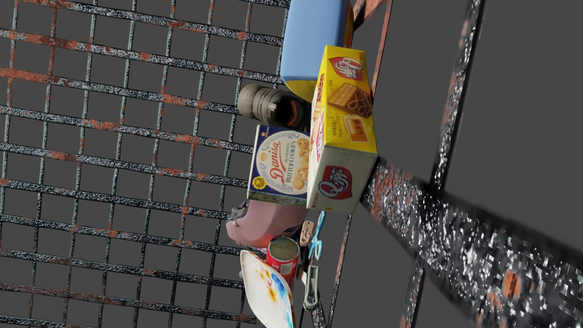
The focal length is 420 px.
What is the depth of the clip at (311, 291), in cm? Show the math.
Edges: (312, 265), (310, 311)
Real span across the line of sight ≈ 7.7 cm
Span in the image = sqrt((312 - 310)^2 + (311 - 265)^2) = 46 px
Depth = focal length * real span / span in the image = 420 * 7.7 / 46 = 70.3 cm
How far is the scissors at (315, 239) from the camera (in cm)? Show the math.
Edges: (324, 211), (315, 258)
Real span across the line of sight ≈ 8.8 cm
Span in the image = sqrt((324 - 315)^2 + (258 - 211)^2) = 48 px
Depth = focal length * real span / span in the image = 420 * 8.8 / 48 = 77.0 cm
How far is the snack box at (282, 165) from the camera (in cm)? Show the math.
Edges: (285, 128), (274, 203)
Real span across the line of sight ≈ 14.5 cm
Span in the image = sqrt((285 - 274)^2 + (203 - 128)^2) = 76 px
Depth = focal length * real span / span in the image = 420 * 14.5 / 76 = 80.1 cm
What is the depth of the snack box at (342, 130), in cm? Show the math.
Edges: (348, 48), (339, 213)
Real span across the line of sight ≈ 22.1 cm
Span in the image = sqrt((348 - 339)^2 + (213 - 48)^2) = 165 px
Depth = focal length * real span / span in the image = 420 * 22.1 / 165 = 56.3 cm
